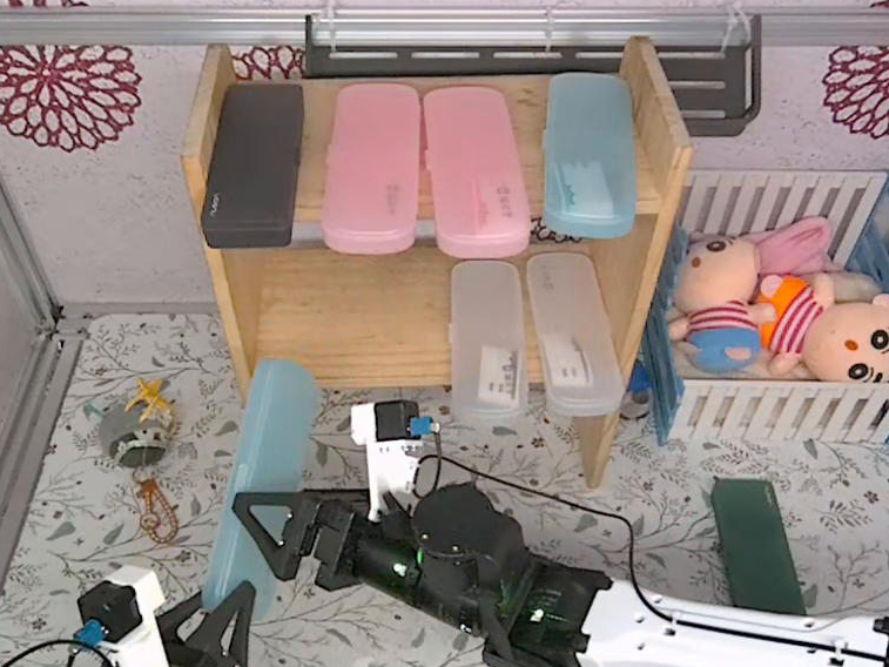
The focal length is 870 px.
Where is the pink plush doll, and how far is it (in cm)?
(722, 280), 106.4 cm
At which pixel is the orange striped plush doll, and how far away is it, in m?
(836, 325), 1.027 m
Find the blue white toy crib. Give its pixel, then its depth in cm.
(875, 230), 116.6 cm
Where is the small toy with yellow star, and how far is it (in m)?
(142, 433), 1.027 m
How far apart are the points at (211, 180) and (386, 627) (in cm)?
50.2
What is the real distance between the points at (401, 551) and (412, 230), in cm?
24.6
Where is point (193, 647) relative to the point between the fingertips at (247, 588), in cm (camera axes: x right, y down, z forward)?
-2.5, 2.6, -7.0
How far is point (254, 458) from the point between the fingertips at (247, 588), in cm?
10.5
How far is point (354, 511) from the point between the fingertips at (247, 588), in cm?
13.5
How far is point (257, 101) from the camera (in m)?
0.792
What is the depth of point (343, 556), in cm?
64.2
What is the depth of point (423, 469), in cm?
67.0
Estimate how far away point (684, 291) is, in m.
1.085
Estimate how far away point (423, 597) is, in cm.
62.9
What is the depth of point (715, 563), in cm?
98.7
